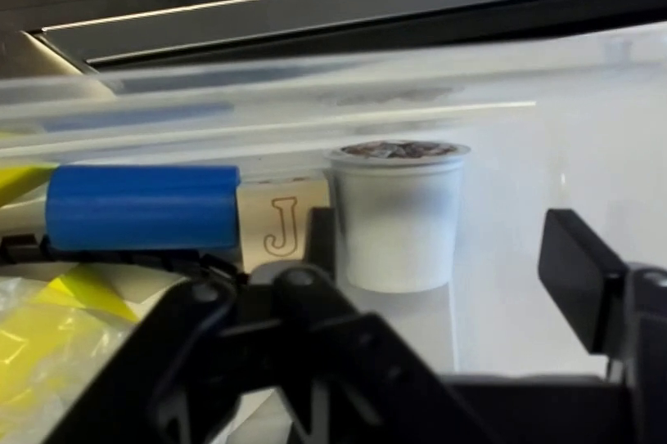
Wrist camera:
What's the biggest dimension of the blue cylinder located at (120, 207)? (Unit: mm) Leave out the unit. 63
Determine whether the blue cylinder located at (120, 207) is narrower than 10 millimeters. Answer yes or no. no
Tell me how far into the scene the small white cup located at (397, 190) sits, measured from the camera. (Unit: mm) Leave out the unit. 205
